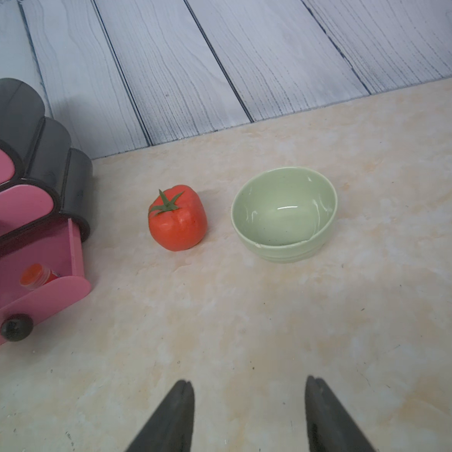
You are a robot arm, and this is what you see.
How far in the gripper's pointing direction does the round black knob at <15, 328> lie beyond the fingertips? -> Estimated 16.2 cm.
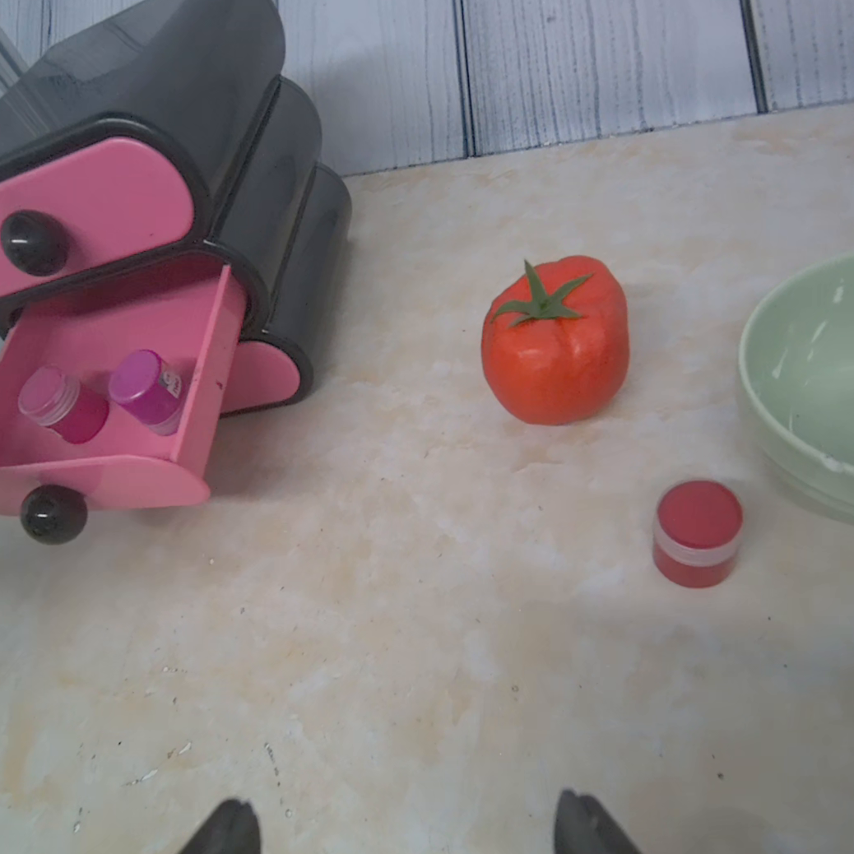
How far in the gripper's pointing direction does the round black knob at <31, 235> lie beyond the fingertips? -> Estimated 24.2 cm.
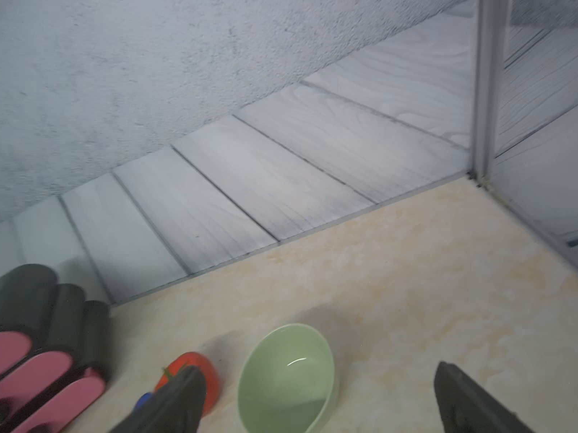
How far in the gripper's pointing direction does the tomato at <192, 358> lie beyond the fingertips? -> Estimated 14.7 cm.
